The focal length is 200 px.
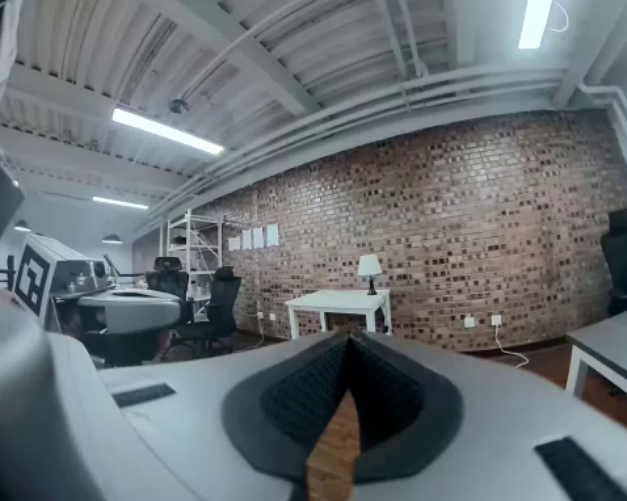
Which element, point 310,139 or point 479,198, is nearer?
point 479,198

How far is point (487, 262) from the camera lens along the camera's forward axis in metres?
1.30

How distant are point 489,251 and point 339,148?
1.88 meters

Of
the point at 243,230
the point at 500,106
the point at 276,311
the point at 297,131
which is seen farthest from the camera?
the point at 243,230

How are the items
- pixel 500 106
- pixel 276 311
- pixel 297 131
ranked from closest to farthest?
1. pixel 500 106
2. pixel 297 131
3. pixel 276 311

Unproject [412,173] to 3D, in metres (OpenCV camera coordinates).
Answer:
(0.939, -0.735, 1.645)

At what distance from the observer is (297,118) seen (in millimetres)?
2160

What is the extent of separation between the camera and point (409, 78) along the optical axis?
4.317 ft

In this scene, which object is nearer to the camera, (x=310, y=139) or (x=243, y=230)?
(x=310, y=139)

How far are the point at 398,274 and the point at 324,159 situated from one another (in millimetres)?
1543

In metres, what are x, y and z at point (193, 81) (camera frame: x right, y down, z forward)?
(-1.100, -1.375, 1.249)

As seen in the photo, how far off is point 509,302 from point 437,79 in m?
2.02

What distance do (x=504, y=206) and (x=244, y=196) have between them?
325.5cm

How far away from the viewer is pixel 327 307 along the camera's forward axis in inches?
58.80

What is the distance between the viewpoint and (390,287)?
5.856ft

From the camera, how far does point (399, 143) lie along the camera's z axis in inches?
66.92

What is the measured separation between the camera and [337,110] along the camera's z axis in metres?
1.57

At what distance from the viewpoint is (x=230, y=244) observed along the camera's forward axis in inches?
122.41

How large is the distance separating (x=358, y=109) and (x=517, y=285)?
2307mm

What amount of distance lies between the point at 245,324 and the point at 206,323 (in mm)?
902

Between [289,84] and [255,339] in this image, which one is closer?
[289,84]

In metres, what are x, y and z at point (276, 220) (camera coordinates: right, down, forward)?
(-0.491, -0.378, 2.570)

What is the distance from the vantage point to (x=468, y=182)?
4.458ft
